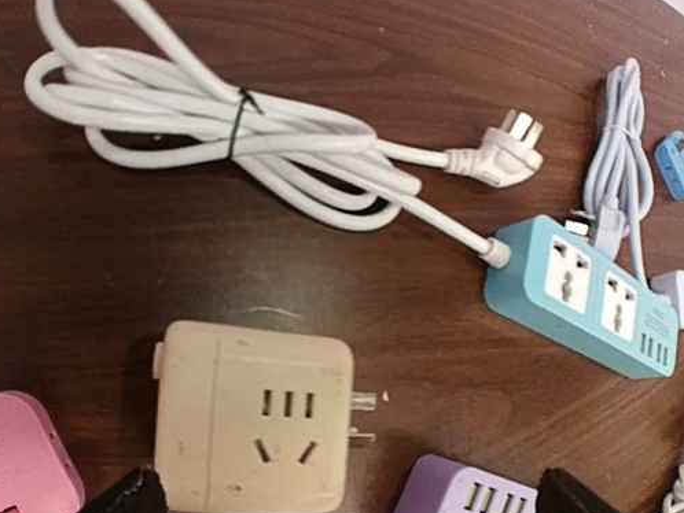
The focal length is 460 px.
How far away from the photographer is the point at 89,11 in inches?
7.20

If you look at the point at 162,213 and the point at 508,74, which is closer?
the point at 162,213

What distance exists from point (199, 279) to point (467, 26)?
0.238 metres

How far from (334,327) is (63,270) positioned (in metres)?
0.117

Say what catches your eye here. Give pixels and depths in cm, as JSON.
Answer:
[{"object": "beige cube", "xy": [254, 419], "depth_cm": 12.4}]

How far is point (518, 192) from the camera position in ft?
0.855

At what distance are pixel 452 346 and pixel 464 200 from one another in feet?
0.258

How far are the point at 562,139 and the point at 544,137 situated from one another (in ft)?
0.065

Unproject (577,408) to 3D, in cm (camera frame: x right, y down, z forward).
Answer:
(14.4, 9.3, 24.7)

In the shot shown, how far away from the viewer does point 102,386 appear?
0.158m

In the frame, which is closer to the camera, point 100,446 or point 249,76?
point 100,446

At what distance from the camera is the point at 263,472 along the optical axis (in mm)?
121

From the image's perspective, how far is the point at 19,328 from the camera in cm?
14.9

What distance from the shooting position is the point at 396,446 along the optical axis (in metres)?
0.199

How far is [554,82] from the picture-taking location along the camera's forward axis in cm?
30.4

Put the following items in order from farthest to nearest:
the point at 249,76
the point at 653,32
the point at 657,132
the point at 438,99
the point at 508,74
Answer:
the point at 653,32, the point at 657,132, the point at 508,74, the point at 438,99, the point at 249,76

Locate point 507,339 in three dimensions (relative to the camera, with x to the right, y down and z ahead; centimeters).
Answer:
(8.9, 4.5, 23.5)

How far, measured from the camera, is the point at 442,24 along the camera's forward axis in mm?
269
